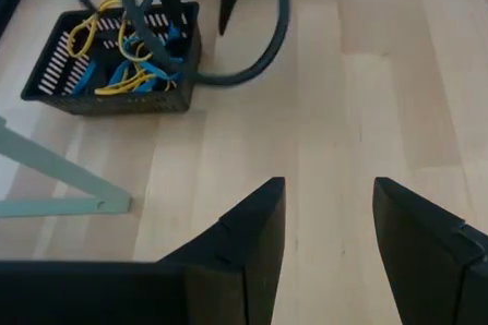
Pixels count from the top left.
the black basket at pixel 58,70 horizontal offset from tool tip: left: 255 mm
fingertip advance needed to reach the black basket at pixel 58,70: 263 mm
